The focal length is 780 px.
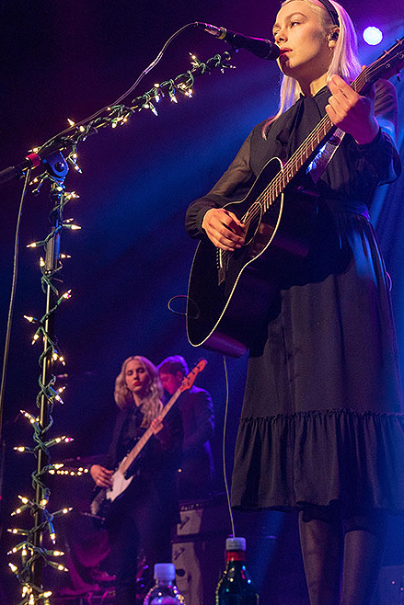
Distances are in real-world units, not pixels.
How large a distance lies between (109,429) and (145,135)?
9.32 feet

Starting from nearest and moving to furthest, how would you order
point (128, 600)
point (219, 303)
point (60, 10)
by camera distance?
point (219, 303)
point (128, 600)
point (60, 10)

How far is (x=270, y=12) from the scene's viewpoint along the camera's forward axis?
18.6ft

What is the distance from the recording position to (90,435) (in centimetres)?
753

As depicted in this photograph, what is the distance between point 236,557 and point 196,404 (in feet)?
12.2

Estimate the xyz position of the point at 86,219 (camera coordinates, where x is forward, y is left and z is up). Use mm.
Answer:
(7358, 1091, 785)

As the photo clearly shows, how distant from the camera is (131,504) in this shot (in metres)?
4.81

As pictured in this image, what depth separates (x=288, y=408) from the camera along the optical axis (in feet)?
7.09

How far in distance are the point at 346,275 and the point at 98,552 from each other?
413 cm

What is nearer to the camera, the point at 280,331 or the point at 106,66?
the point at 280,331

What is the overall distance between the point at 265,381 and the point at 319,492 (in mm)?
377

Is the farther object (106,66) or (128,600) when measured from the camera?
(106,66)

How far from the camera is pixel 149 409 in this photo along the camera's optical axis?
5054mm

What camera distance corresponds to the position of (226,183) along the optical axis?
2639 millimetres

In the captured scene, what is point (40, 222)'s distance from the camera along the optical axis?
7.17 meters

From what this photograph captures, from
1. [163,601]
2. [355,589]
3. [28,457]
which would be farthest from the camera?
[28,457]

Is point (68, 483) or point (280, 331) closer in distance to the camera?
point (280, 331)

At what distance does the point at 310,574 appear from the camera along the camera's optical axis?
209cm

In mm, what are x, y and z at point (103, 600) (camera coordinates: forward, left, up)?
(5665, 712, -2163)

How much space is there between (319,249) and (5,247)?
501 cm

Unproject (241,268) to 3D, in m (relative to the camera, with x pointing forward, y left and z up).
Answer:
(2.30, -0.12, 0.10)

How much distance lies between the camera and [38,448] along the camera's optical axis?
7.51 feet

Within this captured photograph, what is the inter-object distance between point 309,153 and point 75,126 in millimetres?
741
